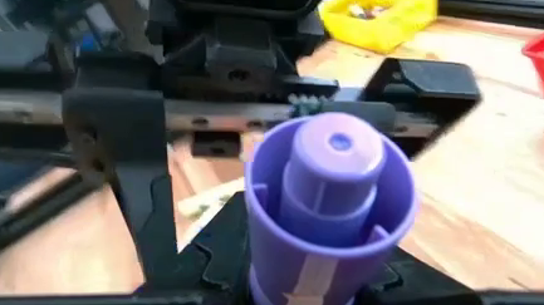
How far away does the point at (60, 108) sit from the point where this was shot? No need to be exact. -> Its depth is about 0.12 metres.
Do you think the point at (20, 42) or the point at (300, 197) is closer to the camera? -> The point at (300, 197) is closer to the camera.
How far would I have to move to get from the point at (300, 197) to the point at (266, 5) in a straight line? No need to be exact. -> Roughly 0.09 metres.
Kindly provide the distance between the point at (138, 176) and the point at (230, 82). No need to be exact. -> About 0.04 metres apart.
